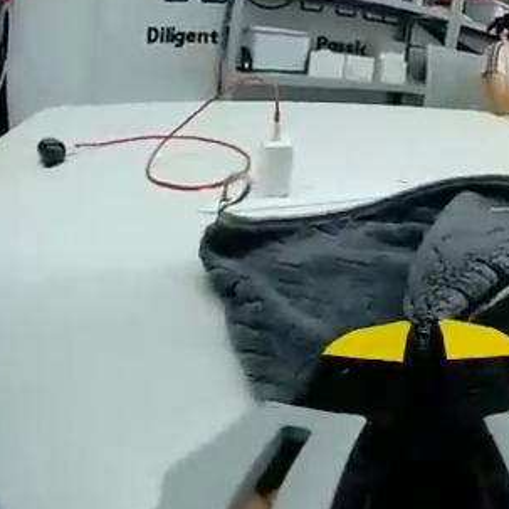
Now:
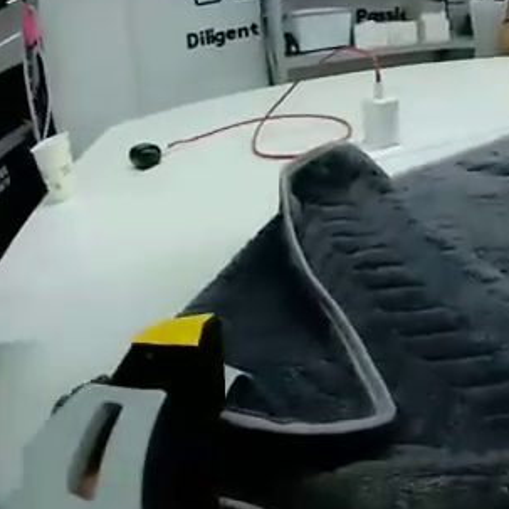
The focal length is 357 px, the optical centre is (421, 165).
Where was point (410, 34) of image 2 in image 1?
[366, 71]
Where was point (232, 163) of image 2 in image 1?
[123, 181]
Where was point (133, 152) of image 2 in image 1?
[41, 145]
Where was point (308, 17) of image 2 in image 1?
[267, 35]
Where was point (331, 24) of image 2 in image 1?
[289, 46]
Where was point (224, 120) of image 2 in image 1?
[133, 130]
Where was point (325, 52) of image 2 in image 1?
[276, 74]
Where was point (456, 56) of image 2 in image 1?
[403, 101]
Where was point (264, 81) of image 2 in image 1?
[213, 92]
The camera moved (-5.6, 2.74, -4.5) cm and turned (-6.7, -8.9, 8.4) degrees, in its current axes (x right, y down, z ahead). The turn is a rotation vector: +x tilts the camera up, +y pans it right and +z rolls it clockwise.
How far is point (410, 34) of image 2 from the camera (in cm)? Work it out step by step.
In image 1: (366, 71)
Lens distortion: too large to triangulate
Estimated depth ~ 246.9 cm
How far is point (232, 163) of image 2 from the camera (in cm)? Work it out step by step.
In image 1: (123, 181)
Lens distortion: too large to triangulate
Estimated depth ~ 39.9 cm
